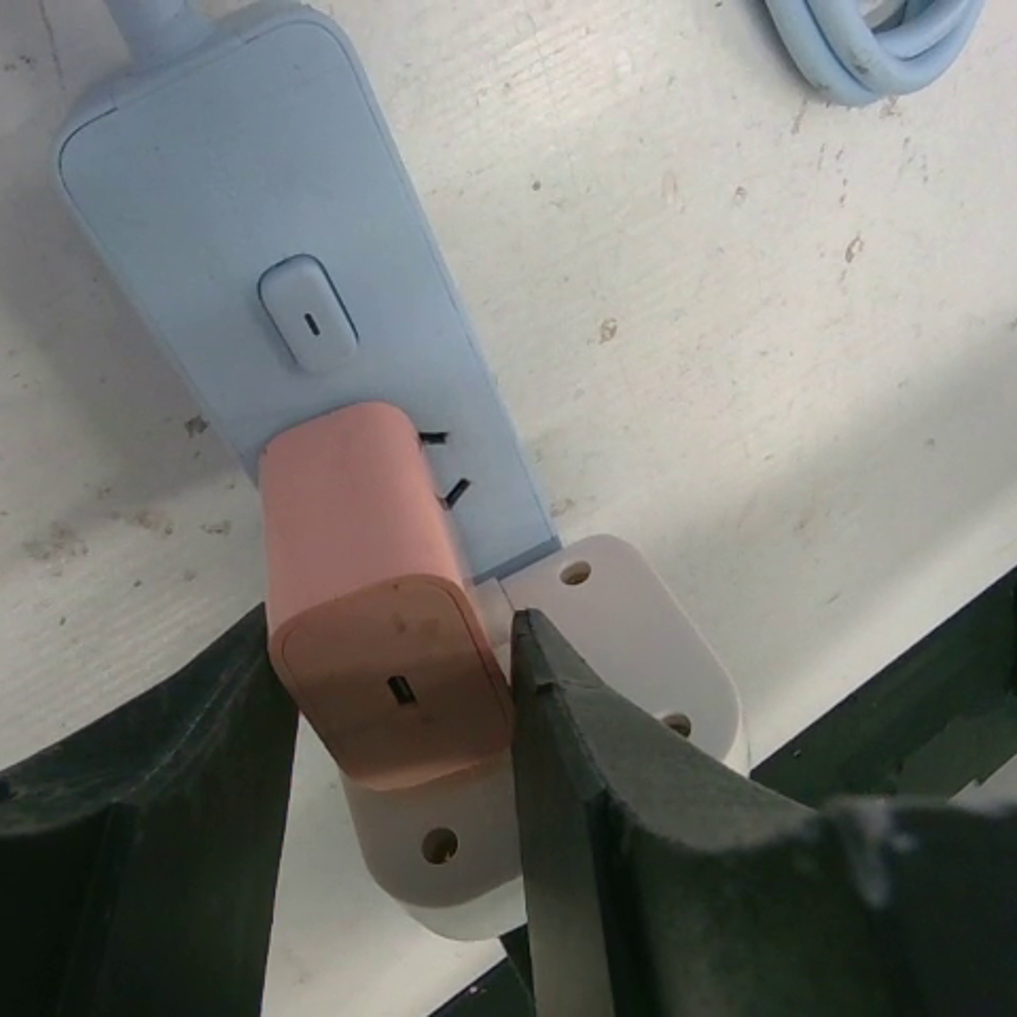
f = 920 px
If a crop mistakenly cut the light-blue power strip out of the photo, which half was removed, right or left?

Left.

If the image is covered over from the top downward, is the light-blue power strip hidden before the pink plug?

Yes.

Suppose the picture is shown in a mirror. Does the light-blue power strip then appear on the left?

No.

